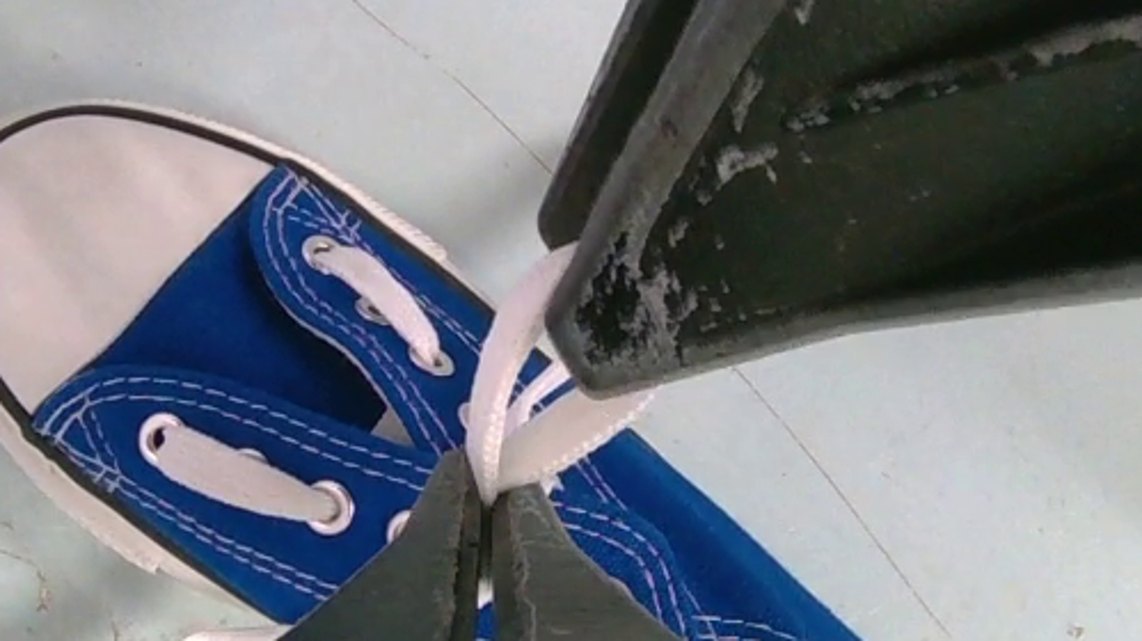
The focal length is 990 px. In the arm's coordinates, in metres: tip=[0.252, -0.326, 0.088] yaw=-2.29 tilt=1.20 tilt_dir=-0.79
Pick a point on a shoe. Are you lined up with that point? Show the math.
Shoe: at (211, 333)
Going straight down, the gripper lands at: (428, 549)
Gap right in the picture ≈ -0.047 m
Gap up in the picture ≈ 0.034 m
Picture right, in the arm's axes = (cos(yaw), sin(yaw)) = (cos(-2.29), sin(-2.29)) = (-0.659, -0.752)
Picture up, in the arm's axes = (-sin(yaw), cos(yaw)) = (0.752, -0.659)
Move = gap right × picture right + gap up × picture up = -0.047 × (-0.659, -0.752) + 0.034 × (0.752, -0.659) = (0.057, 0.013) m
Goal = tip + move = (0.252, -0.326) + (0.057, 0.013) = (0.309, -0.313) m
Distance to move = √(0.057² + 0.013²) = 0.058 m
Lined up (within 0.02 m)? 0.058 ≥ 0.02, so no
